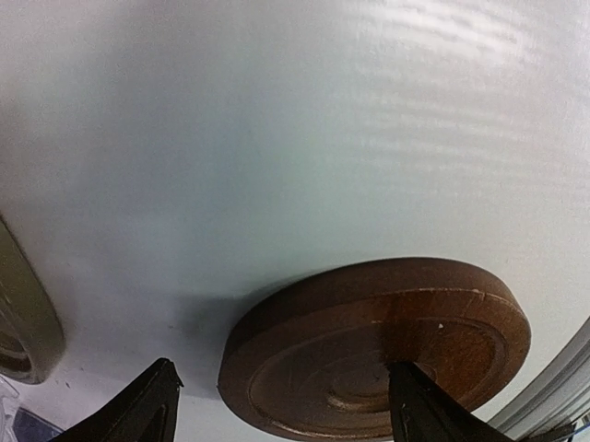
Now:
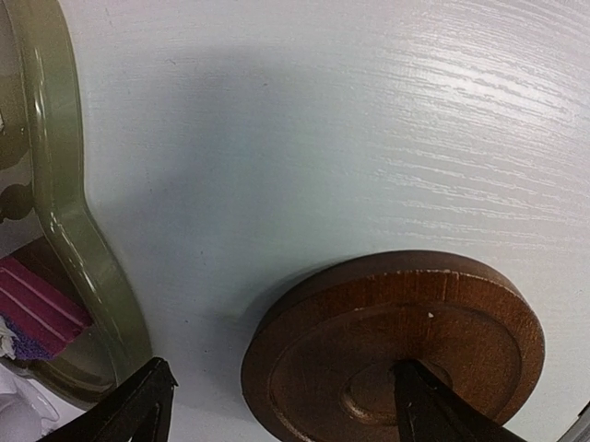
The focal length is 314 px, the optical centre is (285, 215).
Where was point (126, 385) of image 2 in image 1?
on the gripper
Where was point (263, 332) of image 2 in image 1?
moved
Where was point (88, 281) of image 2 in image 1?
out of view
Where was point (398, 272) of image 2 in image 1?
moved
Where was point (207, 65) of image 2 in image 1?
out of view
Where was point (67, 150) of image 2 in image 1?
out of view
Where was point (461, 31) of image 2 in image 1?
out of view
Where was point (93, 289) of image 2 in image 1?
out of view
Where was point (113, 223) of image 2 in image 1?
out of view
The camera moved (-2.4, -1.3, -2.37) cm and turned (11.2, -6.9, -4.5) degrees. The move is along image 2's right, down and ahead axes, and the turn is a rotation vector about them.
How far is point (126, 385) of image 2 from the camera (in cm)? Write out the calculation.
In image 1: it moves with the camera, so can't triangulate
Depth by eye ≈ 7.0 cm
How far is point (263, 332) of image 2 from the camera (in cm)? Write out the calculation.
In image 1: it moved, so can't triangulate
Depth by eye ≈ 9.0 cm
